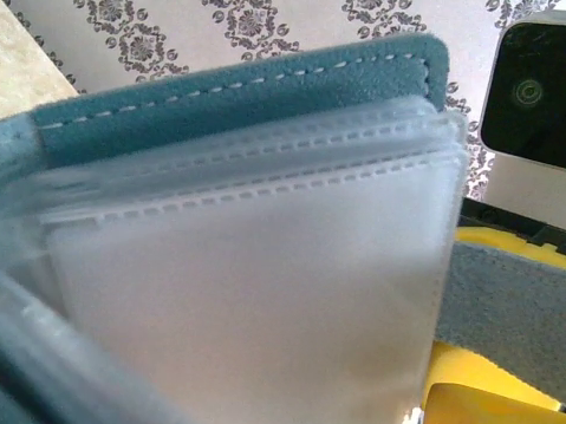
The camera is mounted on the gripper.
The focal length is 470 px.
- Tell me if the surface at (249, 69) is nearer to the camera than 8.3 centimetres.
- yes
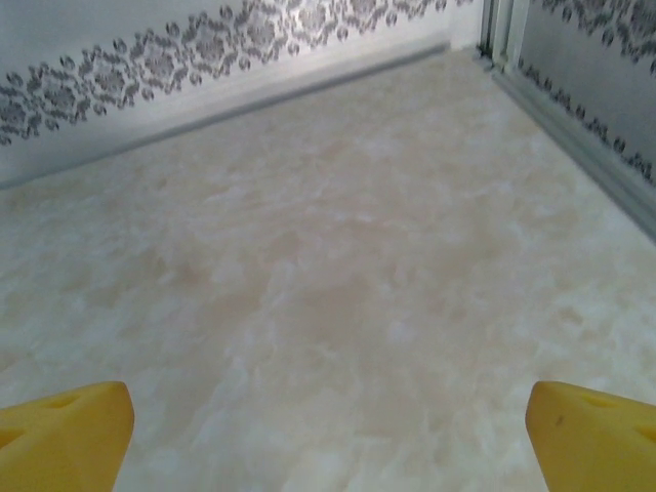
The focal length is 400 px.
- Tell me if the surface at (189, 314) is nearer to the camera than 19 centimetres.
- no
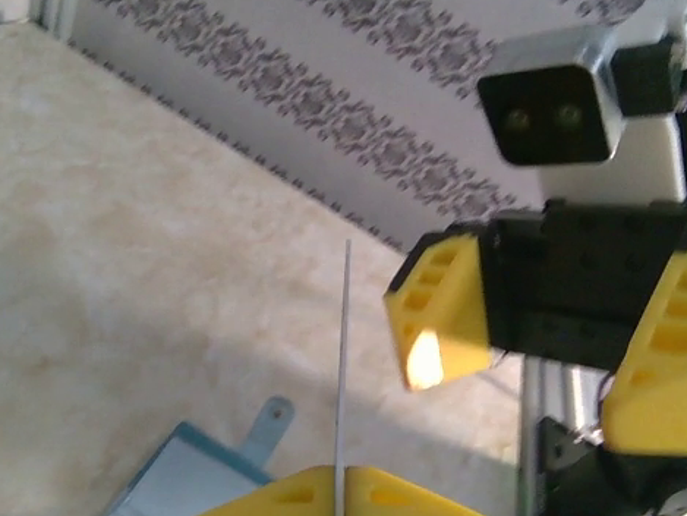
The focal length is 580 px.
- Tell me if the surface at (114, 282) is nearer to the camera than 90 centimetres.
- yes
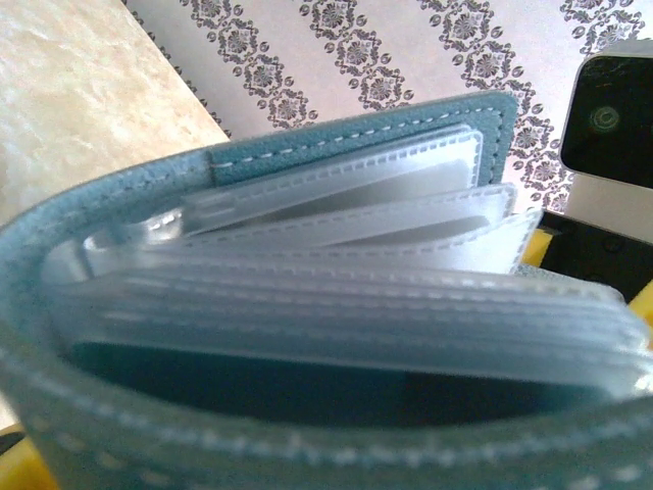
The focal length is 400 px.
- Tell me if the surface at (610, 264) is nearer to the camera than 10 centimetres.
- no
